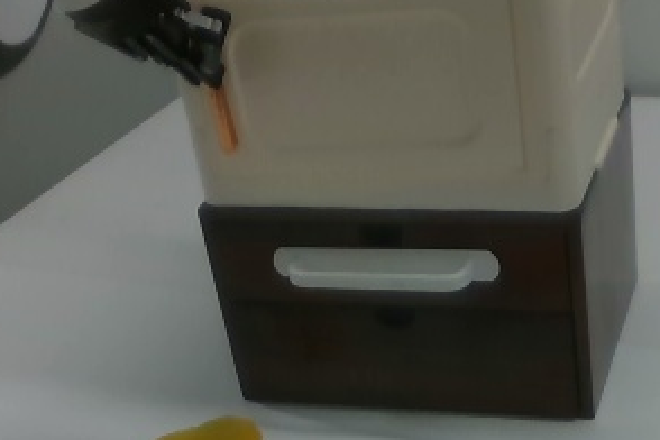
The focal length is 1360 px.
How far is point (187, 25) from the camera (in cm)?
99.8
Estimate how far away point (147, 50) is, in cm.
104.1
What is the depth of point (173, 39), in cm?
101.7
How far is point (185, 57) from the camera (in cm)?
103.9
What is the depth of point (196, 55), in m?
1.053
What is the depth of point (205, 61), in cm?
104.3
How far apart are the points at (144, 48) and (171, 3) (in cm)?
6.6
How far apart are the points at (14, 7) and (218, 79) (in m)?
0.289
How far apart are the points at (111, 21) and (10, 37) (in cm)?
14.7
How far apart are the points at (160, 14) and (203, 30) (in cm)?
3.7
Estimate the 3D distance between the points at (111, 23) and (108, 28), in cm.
0.5
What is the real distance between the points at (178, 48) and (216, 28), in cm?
4.6
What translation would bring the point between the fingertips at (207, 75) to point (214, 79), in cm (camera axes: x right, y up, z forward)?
0.8, -0.7, -1.5
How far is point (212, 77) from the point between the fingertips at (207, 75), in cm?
2.0
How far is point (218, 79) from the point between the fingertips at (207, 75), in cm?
2.2
